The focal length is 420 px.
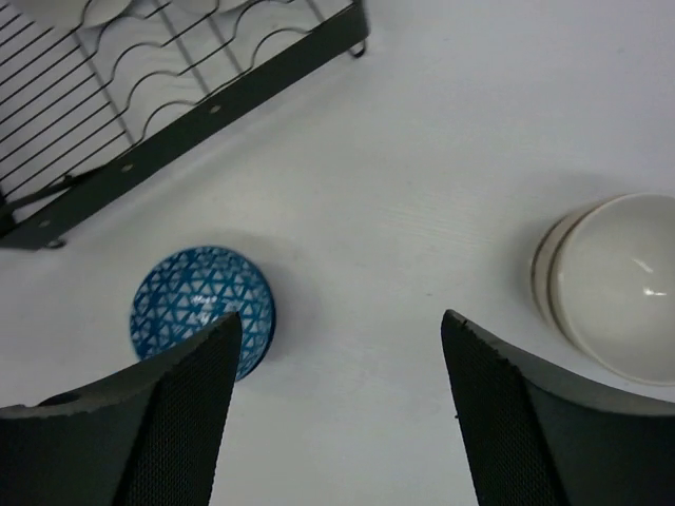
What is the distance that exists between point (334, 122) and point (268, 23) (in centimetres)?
11.4

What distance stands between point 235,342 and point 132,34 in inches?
16.25

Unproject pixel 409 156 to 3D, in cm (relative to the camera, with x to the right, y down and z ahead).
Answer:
(5.8, -9.4, 38.0)

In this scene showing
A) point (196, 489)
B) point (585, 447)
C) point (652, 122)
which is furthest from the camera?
point (652, 122)

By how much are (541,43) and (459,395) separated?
1.195ft

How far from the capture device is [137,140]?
407 mm

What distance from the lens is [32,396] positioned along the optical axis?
1.387 feet

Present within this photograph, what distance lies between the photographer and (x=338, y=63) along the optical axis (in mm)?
391

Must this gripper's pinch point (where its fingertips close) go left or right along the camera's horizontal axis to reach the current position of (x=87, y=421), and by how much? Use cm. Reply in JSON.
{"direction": "left", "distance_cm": 3.6}

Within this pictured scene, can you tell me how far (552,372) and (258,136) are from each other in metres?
0.367

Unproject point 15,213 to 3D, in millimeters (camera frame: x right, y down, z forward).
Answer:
(-340, -47, 421)

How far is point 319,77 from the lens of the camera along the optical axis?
39.4 cm

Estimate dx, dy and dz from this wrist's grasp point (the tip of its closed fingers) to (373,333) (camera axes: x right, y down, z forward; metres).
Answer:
(0.027, 0.050, 0.229)

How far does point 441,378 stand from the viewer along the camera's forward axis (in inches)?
14.54

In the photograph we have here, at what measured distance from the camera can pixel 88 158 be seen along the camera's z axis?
0.416m

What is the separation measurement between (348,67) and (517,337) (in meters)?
0.291

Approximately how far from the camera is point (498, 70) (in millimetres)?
371

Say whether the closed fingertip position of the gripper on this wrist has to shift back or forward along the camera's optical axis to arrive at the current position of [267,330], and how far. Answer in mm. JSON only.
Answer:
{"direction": "forward", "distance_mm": 189}

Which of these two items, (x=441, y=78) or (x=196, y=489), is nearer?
(x=196, y=489)

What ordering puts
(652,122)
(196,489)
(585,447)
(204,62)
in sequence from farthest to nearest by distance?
(204,62)
(652,122)
(196,489)
(585,447)

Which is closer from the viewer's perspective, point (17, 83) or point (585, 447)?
point (585, 447)

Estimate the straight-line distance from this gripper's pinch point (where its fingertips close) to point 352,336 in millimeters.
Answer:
238

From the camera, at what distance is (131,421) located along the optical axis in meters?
0.071

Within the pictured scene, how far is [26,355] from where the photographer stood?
426 mm

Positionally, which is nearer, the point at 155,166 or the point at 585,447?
the point at 585,447

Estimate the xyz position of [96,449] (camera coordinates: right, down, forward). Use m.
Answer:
(-0.037, 0.028, 0.061)

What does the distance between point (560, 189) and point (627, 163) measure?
0.059 metres
